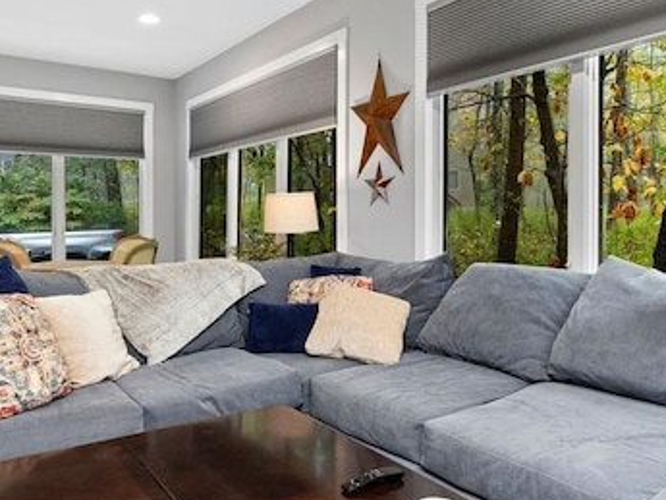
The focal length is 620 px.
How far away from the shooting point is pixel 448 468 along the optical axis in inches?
71.3

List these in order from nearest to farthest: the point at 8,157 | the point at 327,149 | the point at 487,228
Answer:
the point at 487,228
the point at 327,149
the point at 8,157

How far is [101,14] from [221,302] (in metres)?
2.88

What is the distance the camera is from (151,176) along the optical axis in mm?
6402

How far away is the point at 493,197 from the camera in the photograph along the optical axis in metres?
3.24

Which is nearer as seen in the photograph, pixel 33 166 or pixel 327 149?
pixel 327 149

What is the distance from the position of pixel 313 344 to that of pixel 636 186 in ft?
5.02

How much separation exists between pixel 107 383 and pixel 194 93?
438cm

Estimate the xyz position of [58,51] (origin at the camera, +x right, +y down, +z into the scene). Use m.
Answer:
(-2.51, -1.82, 5.46)

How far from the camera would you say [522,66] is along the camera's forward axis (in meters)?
2.89

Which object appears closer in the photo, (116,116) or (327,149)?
(327,149)

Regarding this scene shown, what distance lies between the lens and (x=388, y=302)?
2789mm

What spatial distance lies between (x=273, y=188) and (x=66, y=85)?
2.49m

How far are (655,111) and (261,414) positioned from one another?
2003 mm

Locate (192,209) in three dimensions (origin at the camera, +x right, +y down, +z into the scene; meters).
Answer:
(-1.47, -0.43, 6.31)

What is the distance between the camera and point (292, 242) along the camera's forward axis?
482 cm

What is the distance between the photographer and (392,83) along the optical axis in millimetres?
3629

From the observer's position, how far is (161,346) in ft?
8.65

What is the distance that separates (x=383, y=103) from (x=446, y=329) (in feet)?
5.17

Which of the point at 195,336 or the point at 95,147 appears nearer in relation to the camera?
the point at 195,336

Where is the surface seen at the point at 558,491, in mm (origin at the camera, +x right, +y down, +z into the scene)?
(538, 576, 1524)

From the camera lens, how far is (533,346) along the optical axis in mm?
2340

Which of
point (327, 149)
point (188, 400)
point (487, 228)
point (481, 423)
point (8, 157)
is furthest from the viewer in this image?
point (8, 157)
